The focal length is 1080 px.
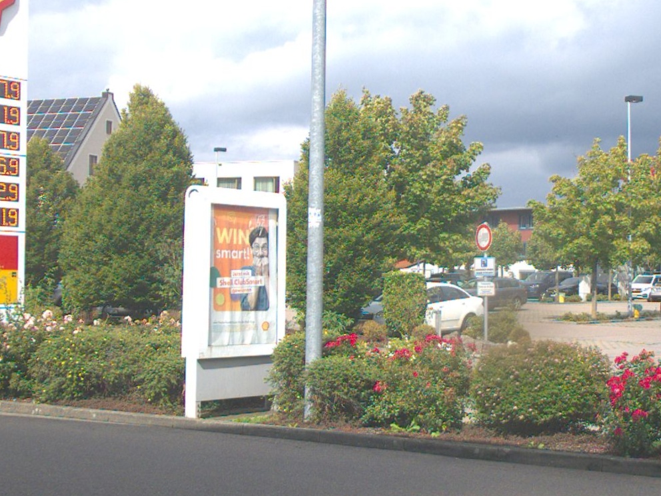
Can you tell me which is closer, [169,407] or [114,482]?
[114,482]

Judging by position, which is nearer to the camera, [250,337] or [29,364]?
[250,337]

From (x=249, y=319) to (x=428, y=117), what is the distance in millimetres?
20545

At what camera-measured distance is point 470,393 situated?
36.5 ft

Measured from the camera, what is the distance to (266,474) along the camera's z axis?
354 inches

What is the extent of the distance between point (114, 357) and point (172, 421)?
90.7 inches

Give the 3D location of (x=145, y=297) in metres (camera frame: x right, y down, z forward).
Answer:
(-5.54, 1.41, 32.63)

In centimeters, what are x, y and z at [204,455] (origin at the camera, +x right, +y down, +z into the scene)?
(-117, 183, 1003)

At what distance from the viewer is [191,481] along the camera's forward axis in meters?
8.76

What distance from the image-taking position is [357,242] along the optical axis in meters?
26.4

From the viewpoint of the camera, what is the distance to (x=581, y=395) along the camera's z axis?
10.1 metres

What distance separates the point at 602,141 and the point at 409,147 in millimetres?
10653

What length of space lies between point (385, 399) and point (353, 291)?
15239 mm

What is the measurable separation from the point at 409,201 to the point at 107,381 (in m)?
17.2

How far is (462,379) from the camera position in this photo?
35.5 feet

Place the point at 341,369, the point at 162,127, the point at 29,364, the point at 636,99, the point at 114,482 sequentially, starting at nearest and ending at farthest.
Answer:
the point at 114,482 → the point at 341,369 → the point at 29,364 → the point at 162,127 → the point at 636,99

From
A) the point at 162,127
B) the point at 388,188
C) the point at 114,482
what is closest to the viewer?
the point at 114,482

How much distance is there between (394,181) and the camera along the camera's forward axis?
29520mm

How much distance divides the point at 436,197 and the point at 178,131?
8.83m

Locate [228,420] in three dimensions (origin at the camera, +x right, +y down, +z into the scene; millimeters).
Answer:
(-1216, 1968, 12956)

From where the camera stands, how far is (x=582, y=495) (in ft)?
26.2

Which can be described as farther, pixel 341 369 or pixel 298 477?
pixel 341 369

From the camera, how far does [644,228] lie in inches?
1520
